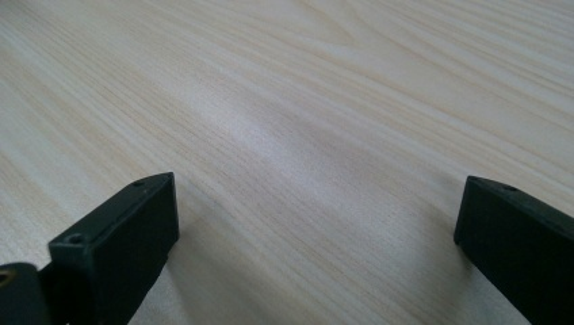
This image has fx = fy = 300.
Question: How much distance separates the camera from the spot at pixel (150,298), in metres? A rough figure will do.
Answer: ~0.09 metres.

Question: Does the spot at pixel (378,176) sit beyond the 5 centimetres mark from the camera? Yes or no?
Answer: Yes.

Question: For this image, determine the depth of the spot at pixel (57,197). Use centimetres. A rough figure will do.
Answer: ~10 centimetres.

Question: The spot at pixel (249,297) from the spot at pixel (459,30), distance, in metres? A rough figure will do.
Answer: ~0.15 metres.

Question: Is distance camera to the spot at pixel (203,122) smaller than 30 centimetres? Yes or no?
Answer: Yes.

